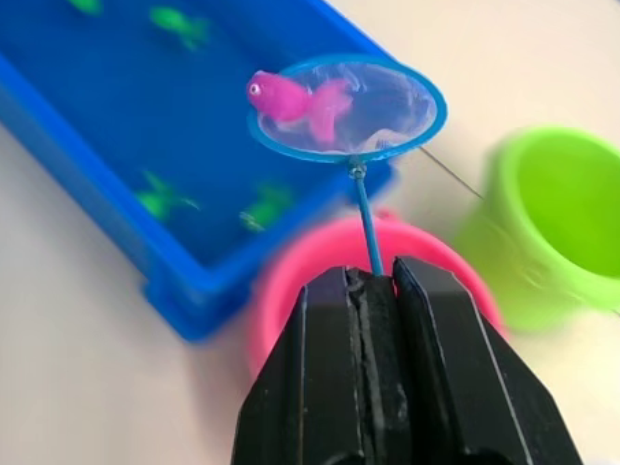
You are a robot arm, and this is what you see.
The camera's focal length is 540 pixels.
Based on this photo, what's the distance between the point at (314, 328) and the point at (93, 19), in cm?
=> 36.2 cm
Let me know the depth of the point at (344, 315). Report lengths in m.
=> 0.070 m
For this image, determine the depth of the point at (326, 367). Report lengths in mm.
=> 62 mm
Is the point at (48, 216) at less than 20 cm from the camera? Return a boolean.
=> false
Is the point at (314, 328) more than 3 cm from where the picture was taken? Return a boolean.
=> true
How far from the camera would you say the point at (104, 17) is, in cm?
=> 36.6 cm
